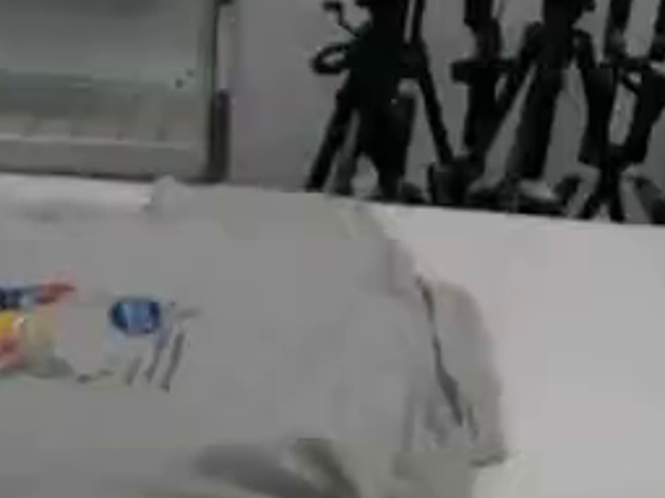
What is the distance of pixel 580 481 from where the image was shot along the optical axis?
0.41 meters

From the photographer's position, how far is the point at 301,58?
1663 millimetres

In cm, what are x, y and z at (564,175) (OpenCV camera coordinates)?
(39.6, -12.1, 149.0)

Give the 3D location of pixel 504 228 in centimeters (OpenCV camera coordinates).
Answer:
(15.2, -1.7, 76.8)

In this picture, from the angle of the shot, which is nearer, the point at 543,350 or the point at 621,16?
the point at 543,350

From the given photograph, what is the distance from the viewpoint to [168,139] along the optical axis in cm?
121.8

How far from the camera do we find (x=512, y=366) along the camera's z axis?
518 mm

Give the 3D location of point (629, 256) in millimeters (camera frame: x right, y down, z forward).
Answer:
(249, 7, 723)

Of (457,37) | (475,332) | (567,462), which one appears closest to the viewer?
(567,462)

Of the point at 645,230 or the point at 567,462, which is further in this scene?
the point at 645,230

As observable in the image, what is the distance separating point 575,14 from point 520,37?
0.289 feet

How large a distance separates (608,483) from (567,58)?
3.371 feet

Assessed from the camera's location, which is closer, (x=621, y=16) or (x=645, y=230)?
(x=645, y=230)

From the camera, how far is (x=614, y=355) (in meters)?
0.55

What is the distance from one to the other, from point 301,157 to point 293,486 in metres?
1.41

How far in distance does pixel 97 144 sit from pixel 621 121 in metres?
0.91

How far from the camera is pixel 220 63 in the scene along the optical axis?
4.634 feet

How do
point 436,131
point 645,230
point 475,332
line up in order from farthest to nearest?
point 436,131 > point 645,230 > point 475,332

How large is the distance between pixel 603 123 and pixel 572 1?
21.8 centimetres

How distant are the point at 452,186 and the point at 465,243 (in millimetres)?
622

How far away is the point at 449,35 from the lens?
1.66 m

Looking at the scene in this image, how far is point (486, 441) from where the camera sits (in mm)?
428

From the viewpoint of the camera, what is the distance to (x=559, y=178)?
4.867 feet
